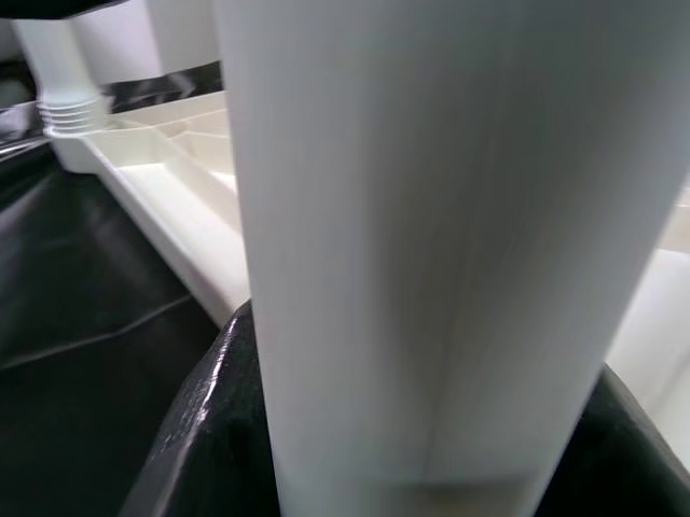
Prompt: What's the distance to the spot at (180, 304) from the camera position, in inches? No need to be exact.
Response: Maybe 10 inches.

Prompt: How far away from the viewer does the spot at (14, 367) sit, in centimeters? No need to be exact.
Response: Close to 20 centimeters.

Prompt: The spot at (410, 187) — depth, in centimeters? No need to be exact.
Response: About 5 centimeters from the camera.

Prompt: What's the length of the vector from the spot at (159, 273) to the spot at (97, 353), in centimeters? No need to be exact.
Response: I'd say 7 centimeters.

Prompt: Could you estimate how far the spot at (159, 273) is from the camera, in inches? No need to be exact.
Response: It's about 11 inches away.

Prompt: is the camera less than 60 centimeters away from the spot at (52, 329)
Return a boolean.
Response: true

